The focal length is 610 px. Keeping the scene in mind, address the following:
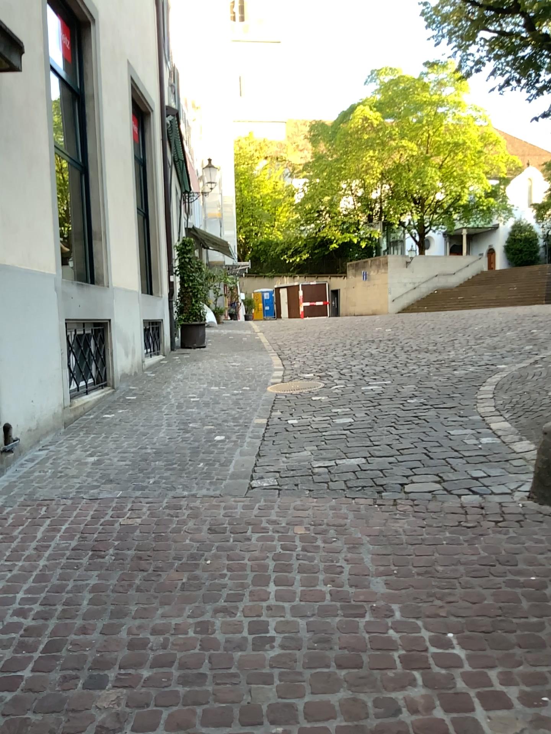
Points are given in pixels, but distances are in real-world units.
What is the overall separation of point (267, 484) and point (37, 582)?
5.40 ft

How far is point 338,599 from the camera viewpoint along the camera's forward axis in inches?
99.7

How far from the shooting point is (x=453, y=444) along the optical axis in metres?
4.56

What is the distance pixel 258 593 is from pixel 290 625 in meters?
0.28

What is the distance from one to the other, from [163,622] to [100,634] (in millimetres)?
243

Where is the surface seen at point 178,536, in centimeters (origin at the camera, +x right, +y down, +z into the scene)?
(-51, 94, 323)

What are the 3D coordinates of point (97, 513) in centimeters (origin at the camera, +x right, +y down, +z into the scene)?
(-103, 90, 356)

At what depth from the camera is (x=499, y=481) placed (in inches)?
155

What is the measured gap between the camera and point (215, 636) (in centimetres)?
231

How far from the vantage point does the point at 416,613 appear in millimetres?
2404

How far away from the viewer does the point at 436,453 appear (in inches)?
175

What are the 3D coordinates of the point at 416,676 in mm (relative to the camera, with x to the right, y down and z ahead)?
(475, 1064, 2035)

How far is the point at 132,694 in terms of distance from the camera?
6.61 ft

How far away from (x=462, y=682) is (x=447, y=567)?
31.2 inches

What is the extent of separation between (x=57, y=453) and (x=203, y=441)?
3.68 feet

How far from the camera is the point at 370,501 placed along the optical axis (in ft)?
11.9

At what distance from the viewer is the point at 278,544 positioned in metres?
3.08
